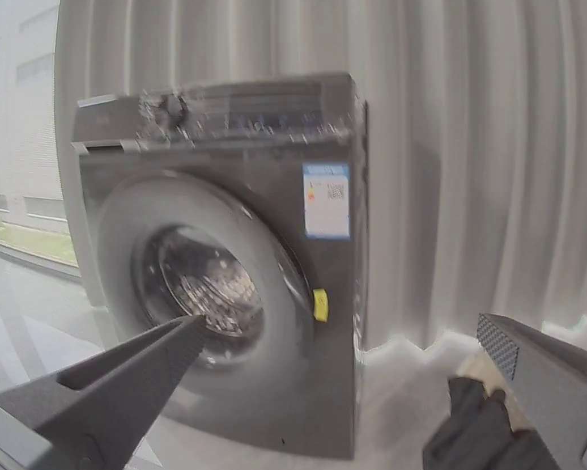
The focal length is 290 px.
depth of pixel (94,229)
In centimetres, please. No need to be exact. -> ~61 cm
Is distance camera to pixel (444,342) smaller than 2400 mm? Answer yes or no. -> yes
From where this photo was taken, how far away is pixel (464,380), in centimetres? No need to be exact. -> ~40 cm
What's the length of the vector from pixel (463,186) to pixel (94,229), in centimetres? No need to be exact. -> ~100 cm
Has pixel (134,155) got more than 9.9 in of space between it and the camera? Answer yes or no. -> yes
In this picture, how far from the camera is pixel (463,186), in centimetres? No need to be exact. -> ~82 cm
